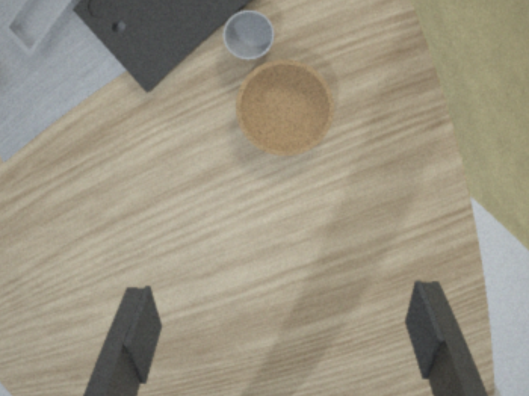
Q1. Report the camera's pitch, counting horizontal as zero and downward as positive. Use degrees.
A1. 69 degrees

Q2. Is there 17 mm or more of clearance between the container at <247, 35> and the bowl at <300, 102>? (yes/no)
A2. No

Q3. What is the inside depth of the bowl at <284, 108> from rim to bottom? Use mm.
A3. 26 mm

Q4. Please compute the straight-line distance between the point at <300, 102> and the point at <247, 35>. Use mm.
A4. 89 mm

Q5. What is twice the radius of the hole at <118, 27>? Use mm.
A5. 16 mm

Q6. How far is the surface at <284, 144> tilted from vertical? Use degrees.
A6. 38 degrees

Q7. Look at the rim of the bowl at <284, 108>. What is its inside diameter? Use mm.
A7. 88 mm

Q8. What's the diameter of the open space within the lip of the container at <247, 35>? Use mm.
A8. 45 mm

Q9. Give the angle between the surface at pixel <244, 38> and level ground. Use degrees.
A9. 0 degrees

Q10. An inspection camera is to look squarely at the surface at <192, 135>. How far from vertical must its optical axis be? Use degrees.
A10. 0 degrees

